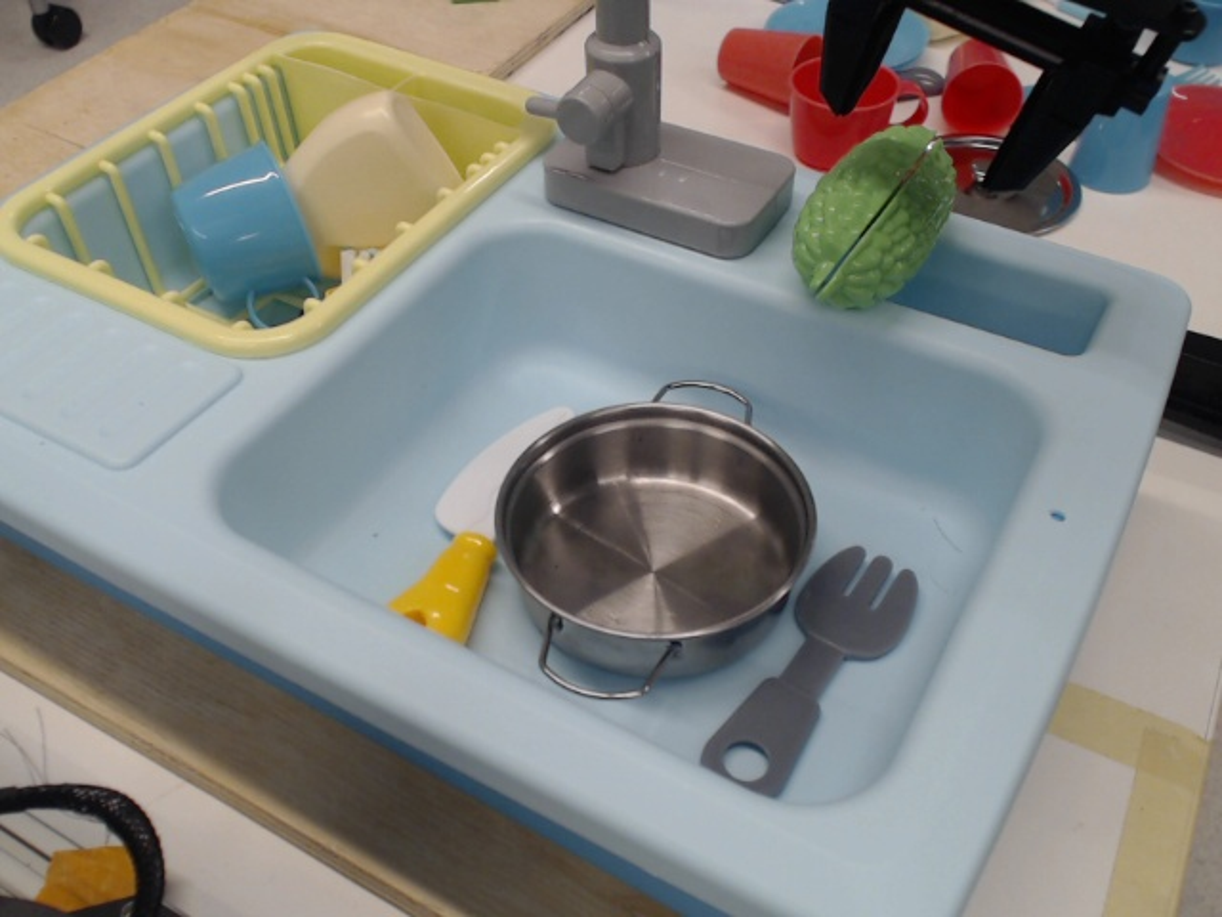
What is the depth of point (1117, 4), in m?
0.296
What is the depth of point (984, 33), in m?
0.322
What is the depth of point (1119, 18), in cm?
29.7
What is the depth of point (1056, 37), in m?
0.315
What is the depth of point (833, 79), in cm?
34.7
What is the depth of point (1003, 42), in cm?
32.1
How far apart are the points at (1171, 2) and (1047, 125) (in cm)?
4.1
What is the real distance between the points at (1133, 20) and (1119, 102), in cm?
2.7
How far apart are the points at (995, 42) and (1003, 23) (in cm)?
0.6
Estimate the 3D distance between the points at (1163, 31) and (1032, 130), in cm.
4.2
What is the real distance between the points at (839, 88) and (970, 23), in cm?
4.2
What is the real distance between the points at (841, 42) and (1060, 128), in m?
0.066
